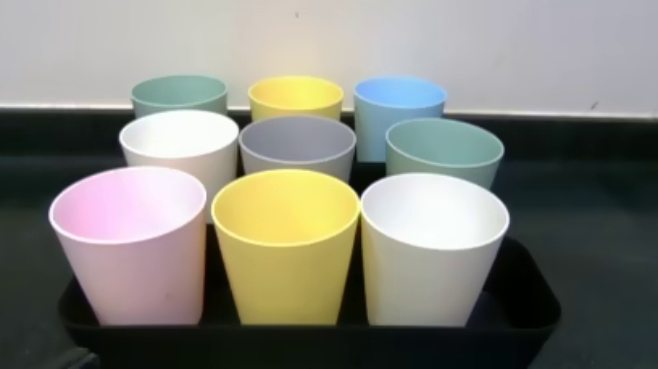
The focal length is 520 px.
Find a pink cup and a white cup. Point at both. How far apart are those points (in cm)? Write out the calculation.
Pink cup: pixel (126, 215), depth: about 27.7 cm
White cup: pixel (437, 219), depth: about 29.9 cm
Gap across the image: about 17.0 cm
Depth gap = 29.9 - 27.7 = 2.2 cm
Total distance = sqrt(gap across the image^2 + depth gap^2) = sqrt(17.0^2 + 2.2^2) = 17.1 cm
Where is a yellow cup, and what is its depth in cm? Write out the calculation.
Pixel: (287, 211)
Edge pixels: (285, 169), (285, 323)
Size in the image = 323 - 169 = 154 px
Physical size: about 8.3 cm
Depth = focal length * physical size / size in the image = 520 * 8.3 / 154 = 28.0 cm
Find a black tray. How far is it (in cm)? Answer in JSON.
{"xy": [215, 348], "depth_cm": 26.3}
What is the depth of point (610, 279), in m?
0.365
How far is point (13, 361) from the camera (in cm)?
28.5
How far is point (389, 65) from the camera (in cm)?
46.5
